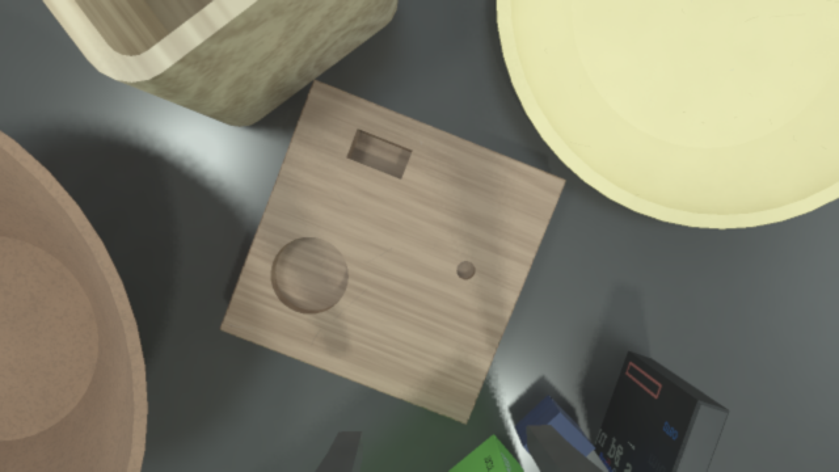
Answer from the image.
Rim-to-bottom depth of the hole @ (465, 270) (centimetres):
0.4
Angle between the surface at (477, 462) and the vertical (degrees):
0
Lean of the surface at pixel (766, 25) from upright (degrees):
90
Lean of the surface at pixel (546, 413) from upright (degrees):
0
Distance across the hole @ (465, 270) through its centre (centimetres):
0.6
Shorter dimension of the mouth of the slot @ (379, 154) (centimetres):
1.0
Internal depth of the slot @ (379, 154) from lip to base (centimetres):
1.1
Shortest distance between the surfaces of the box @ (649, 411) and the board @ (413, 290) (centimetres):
4.9
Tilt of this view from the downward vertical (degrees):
4
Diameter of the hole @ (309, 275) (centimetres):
2.6
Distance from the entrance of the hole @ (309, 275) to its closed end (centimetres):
0.7
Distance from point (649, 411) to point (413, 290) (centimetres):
8.5
